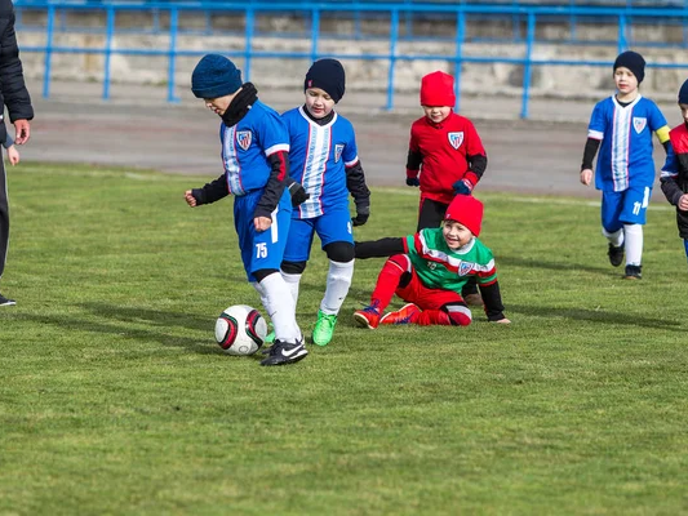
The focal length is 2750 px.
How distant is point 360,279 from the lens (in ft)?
67.0

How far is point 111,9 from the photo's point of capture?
55.1m

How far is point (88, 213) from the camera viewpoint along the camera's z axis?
26.9m

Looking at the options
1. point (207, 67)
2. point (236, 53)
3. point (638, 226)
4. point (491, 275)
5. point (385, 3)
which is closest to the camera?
point (207, 67)

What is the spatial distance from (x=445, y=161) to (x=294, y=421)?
7.10 m

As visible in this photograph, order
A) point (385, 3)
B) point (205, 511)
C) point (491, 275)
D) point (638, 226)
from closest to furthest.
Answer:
point (205, 511)
point (491, 275)
point (638, 226)
point (385, 3)

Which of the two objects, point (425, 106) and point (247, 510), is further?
point (425, 106)

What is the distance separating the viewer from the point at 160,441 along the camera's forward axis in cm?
1089

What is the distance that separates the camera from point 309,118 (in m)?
15.4

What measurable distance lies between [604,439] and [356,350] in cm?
386

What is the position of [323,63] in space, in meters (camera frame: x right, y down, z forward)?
(-0.11, -1.07, 15.15)

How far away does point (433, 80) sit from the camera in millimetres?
17885

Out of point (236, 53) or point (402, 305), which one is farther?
point (236, 53)

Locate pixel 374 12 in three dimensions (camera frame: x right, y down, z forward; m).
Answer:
(0.70, -5.55, 62.17)

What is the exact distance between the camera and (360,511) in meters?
9.28

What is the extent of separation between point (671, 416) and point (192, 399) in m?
2.13

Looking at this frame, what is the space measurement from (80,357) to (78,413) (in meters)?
2.47

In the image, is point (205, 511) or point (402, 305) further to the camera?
point (402, 305)

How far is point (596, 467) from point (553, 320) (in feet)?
21.8

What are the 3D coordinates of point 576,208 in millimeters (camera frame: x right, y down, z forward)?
(2435, -521, 28860)

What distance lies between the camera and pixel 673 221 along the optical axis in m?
27.0

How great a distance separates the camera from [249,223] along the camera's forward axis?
45.9 feet

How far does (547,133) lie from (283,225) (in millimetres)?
32778
